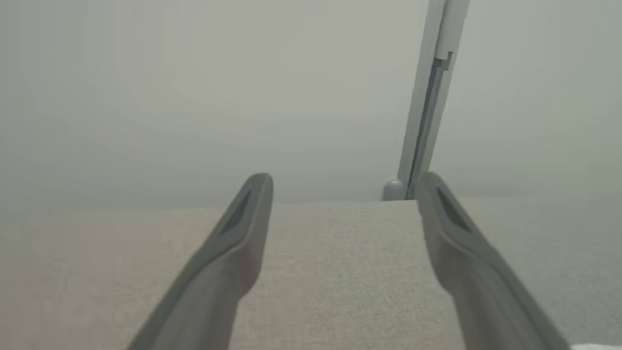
How far off is the spot at pixel (453,99) from whoever took this picture? -> 674 mm
Compute the depth of the spot at pixel (565,48) in camera coordinates. -> 638 mm
What is the distance between the camera and the spot at pixel (321,310)? -> 278 mm
What depth does the camera see the spot at pixel (450,280) at? -> 79 mm
What's the depth of the spot at pixel (584,24) in this frame? -> 617 mm
the depth at the spot at pixel (85,26)? -> 535 mm
How much distance separates the camera from the spot at pixel (439,204)? -> 90 mm
